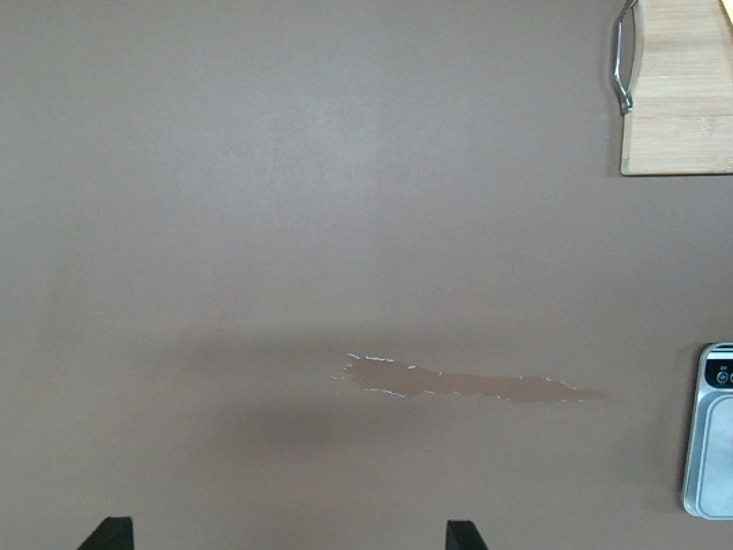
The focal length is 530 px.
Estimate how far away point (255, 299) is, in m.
0.57
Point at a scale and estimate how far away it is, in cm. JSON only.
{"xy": [722, 452], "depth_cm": 56.8}
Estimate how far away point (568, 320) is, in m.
0.57
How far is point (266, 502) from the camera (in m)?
0.62
